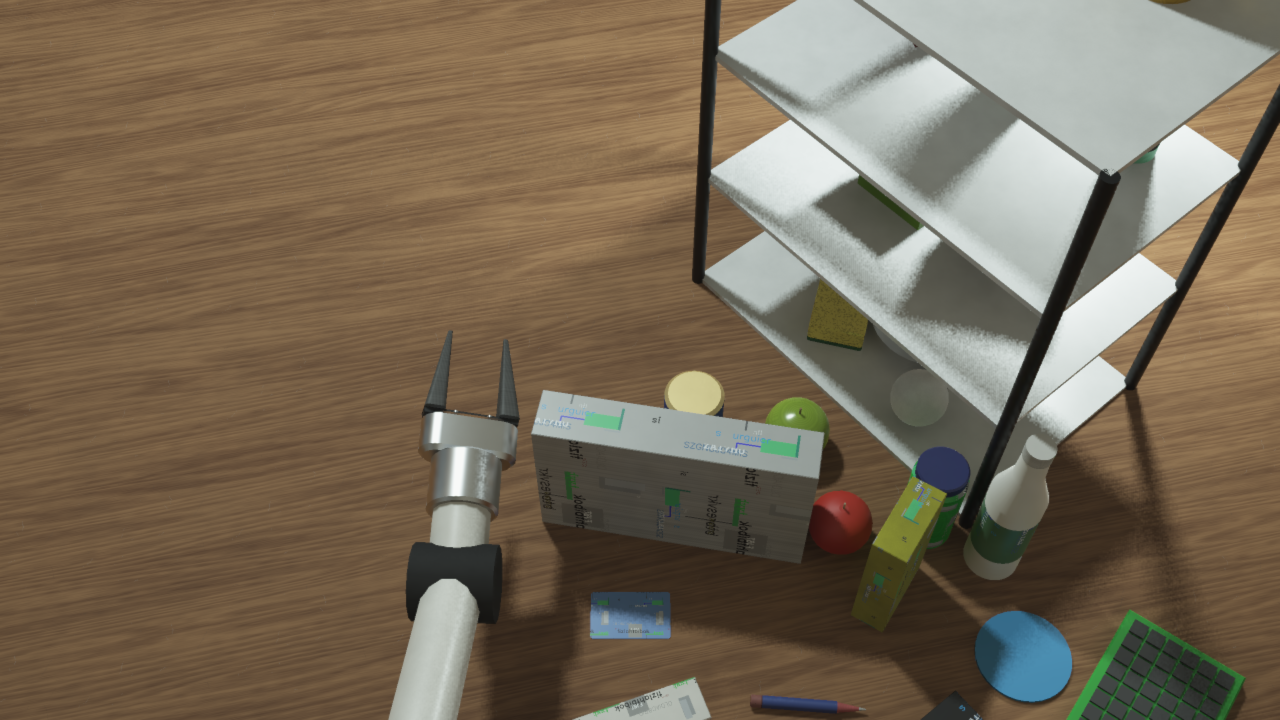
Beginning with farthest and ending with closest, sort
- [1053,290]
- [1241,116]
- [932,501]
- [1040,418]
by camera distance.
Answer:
1. [1241,116]
2. [1040,418]
3. [932,501]
4. [1053,290]

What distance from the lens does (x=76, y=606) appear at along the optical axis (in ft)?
4.737

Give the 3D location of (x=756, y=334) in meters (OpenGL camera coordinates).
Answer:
(0.145, 0.032, -1.652)

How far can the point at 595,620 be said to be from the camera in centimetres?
143.3

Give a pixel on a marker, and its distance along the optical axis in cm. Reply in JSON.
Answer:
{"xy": [801, 704], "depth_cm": 136.6}

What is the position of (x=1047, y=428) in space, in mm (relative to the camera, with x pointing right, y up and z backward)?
(479, -80, -1564)

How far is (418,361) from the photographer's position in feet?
5.347

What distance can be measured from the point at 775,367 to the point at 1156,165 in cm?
51.0

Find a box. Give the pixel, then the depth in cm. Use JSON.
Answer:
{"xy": [897, 553], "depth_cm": 129.5}

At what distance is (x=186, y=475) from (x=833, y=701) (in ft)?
2.537

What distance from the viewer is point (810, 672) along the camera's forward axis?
139.9cm

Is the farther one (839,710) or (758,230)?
(758,230)

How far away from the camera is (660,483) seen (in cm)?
138.3

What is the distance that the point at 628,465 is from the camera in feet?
4.477

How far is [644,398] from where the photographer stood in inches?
62.91

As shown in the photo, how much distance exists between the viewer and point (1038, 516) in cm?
134.9

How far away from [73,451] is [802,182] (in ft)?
2.970

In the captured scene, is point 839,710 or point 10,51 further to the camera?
point 10,51

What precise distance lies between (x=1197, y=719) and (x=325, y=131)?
1314mm
